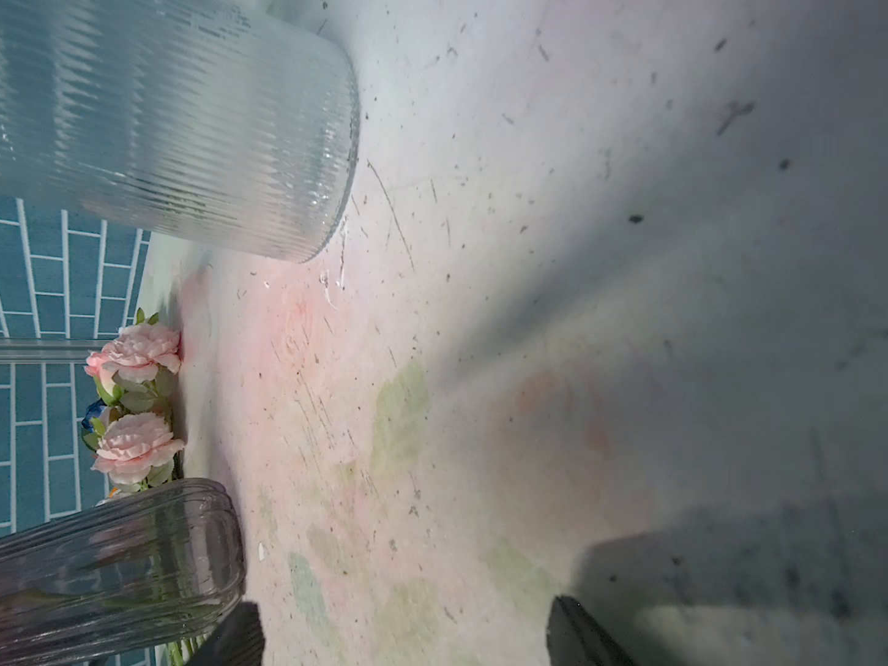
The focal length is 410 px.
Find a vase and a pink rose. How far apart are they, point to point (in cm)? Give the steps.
Vase: at (113, 579), depth ≈ 26.3 cm
Pink rose: at (138, 445), depth ≈ 39.6 cm
Offset in the image plane ≈ 8.9 cm
Depth offset = 39.6 - 26.3 = 13.3 cm
Straight-line distance = √(offset in the image plane² + depth offset²) = √(8.9² + 13.3²) = 16.0 cm
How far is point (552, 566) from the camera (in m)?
0.104
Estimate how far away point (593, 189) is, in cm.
9.4
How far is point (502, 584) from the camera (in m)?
0.117
